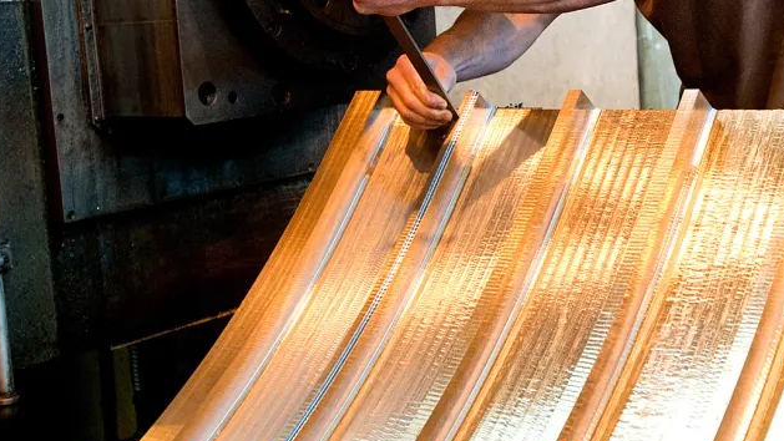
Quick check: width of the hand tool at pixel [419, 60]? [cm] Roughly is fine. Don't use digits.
Two centimetres.

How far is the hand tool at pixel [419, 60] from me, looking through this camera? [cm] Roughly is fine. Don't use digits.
Two hundred thirty-one centimetres.

